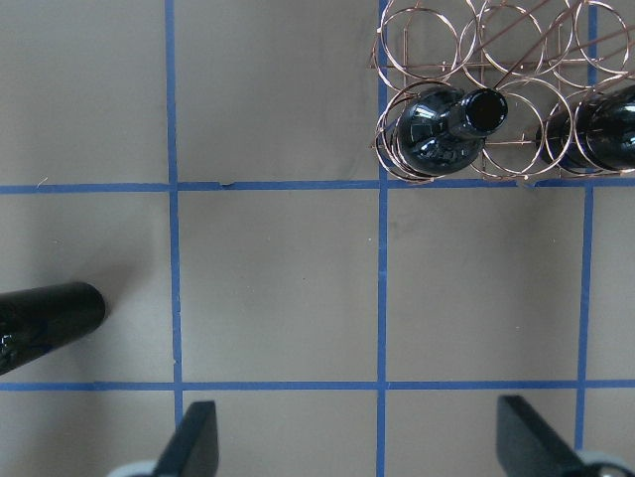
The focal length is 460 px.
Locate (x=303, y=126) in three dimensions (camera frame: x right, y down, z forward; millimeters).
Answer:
(-23, -125, 528)

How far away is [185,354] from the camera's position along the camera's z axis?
550 millimetres

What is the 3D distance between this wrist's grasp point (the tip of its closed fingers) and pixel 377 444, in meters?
0.444

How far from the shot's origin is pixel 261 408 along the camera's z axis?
1.818 ft

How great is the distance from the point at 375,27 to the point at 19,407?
2.043ft

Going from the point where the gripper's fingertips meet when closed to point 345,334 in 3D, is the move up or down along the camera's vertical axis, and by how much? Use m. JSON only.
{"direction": "down", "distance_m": 0.058}

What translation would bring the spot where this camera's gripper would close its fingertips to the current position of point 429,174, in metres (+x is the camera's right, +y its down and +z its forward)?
(0.079, -0.112, 0.229)

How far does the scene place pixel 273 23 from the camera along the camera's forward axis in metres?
0.519

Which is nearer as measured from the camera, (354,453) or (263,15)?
(263,15)

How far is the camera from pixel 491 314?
1.777 feet

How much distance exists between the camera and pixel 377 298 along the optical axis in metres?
0.542

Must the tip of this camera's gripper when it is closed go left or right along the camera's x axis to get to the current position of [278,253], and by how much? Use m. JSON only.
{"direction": "left", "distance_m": 0.064}

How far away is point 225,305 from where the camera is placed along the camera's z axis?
1.788 ft

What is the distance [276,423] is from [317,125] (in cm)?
35.9

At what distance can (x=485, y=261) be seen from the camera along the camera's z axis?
537 mm

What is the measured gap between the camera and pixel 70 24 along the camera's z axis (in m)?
0.521

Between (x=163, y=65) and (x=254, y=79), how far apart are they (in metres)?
0.106

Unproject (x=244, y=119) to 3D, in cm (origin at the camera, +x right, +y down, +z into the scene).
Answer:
(-9.1, -13.3, 52.8)

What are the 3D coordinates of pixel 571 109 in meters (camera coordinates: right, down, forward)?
(0.230, -0.116, 0.423)

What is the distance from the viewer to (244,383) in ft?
1.811

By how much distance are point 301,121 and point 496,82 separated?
22.8 centimetres

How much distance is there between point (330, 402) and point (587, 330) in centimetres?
31.7

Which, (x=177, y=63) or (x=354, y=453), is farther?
(x=354, y=453)

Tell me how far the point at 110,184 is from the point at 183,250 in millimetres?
114
